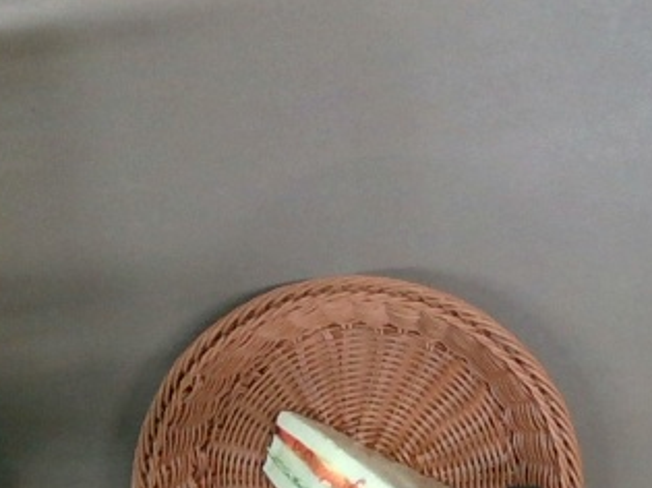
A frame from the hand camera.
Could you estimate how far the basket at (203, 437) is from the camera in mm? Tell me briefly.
Close to 560 mm.
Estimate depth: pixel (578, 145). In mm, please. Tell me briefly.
The camera is 532 mm from pixel (578, 145).
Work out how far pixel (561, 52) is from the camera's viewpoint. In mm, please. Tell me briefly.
Roughly 525 mm.
